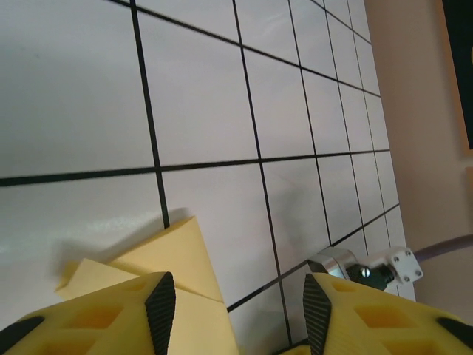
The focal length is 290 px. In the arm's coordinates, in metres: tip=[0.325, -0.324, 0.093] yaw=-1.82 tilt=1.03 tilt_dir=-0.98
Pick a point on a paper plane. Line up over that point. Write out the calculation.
Paper plane: at (174, 254)
Spot straight below the gripper: (125, 272)
Gap right in the image ≈ 0.029 m
Gap up in the image ≈ 0.008 m
Image right, in the arm's axes = (cos(yaw), sin(yaw)) = (cos(-1.82), sin(-1.82)) = (-0.247, -0.969)
Image up, in the arm's axes = (-sin(yaw), cos(yaw)) = (0.969, -0.247)
Move = gap right × image right + gap up × image up = 0.029 × (-0.247, -0.969) + 0.008 × (0.969, -0.247) = (0.001, -0.030) m
Target = tip + move = (0.325, -0.324) + (0.001, -0.030) = (0.326, -0.354) m
Length of the move = √(0.001² + (-0.030)²) = 0.030 m
Lined up before the move (within 0.02 m)? 0.030 ≥ 0.02, so no
